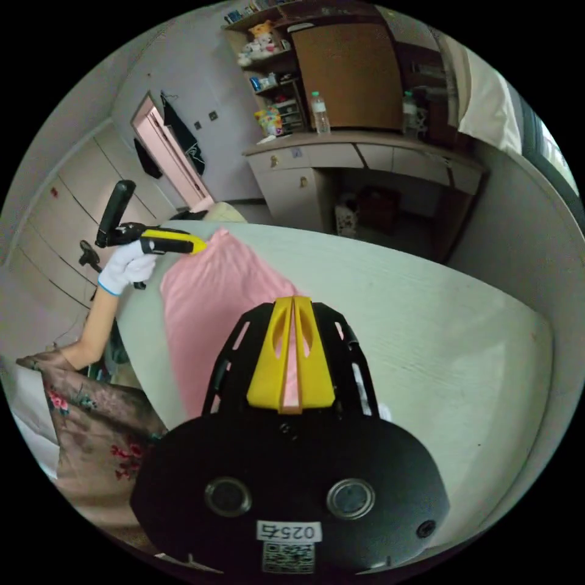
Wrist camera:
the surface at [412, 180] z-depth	807 mm
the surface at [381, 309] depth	191 mm
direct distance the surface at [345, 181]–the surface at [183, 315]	1305 mm
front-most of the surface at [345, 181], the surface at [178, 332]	the surface at [178, 332]
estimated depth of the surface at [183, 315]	266 mm
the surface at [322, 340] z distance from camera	82 mm
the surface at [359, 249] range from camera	234 mm
